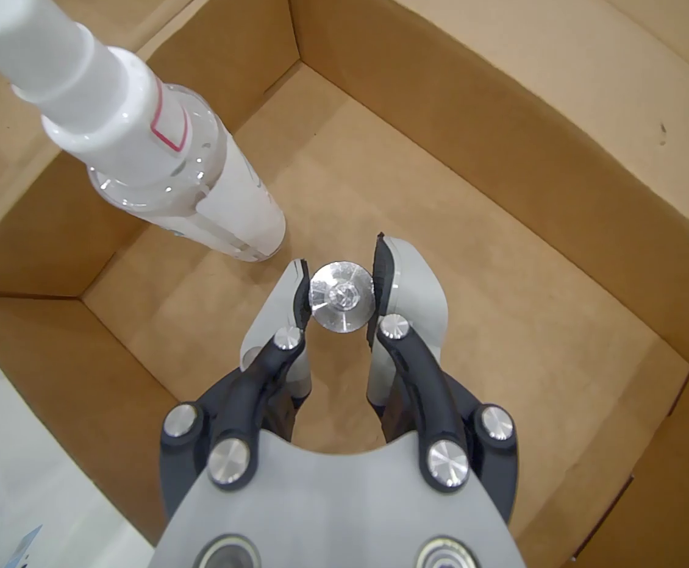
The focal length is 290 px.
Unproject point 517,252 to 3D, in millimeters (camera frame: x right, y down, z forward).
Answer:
(100, -18, 162)

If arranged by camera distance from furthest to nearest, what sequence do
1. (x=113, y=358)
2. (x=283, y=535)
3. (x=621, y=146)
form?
(x=113, y=358)
(x=621, y=146)
(x=283, y=535)

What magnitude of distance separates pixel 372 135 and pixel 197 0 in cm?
10.5

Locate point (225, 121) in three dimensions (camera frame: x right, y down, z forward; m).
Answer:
(-0.071, -0.096, 0.164)

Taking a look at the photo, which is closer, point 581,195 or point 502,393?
point 581,195

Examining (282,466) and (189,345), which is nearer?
(282,466)

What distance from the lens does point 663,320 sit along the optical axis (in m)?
0.144

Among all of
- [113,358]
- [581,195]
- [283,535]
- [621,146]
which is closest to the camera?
[283,535]

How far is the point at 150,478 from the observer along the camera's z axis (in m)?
0.115

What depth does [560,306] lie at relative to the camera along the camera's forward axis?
0.523ft

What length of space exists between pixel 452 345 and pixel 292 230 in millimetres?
111

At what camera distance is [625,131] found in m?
0.105

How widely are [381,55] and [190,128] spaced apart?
0.366 ft

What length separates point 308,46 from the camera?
15.8cm

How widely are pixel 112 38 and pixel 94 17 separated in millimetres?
32

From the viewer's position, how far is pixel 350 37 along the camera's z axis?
0.135 m

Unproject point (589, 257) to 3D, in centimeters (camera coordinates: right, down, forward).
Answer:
(13.2, -1.4, 14.7)

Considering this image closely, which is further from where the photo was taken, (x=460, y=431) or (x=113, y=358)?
(x=113, y=358)

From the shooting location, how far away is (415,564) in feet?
0.155

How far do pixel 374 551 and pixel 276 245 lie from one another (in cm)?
13.6

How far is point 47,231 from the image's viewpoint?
129mm

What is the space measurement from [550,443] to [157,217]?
0.211 metres

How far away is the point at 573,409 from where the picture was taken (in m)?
0.156
